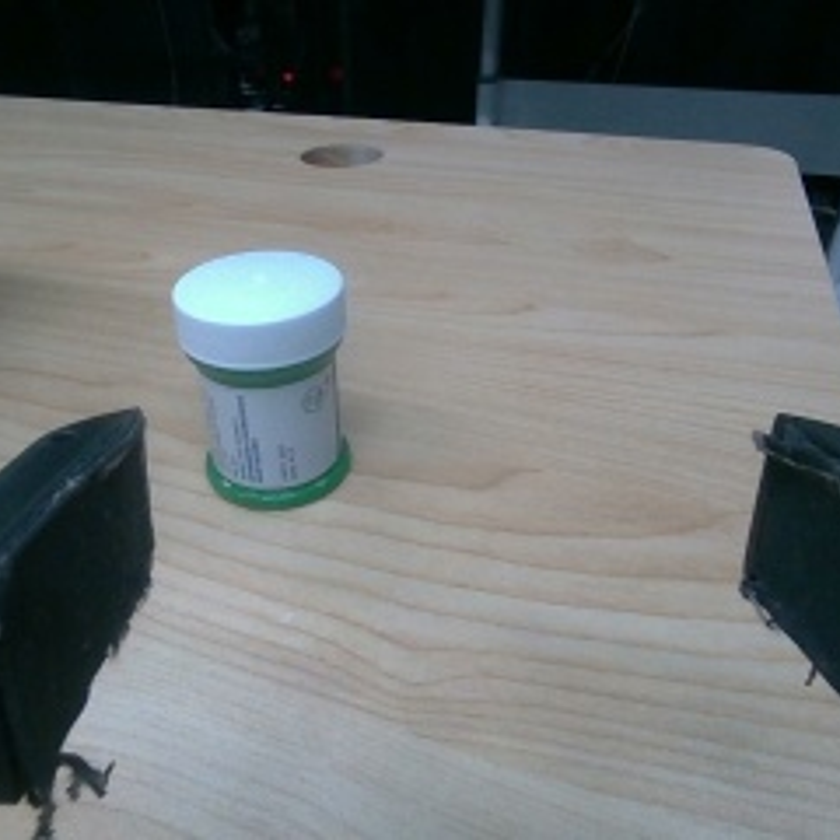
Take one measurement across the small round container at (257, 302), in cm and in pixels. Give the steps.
True size: about 6.4 cm
Edge pixels: (257, 253), (263, 508)
Size in pixels = sqrt((263 - 257)^2 + (508 - 253)^2) = 255 px
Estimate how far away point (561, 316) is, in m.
0.277
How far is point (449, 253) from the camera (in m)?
0.327
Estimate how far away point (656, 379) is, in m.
0.241
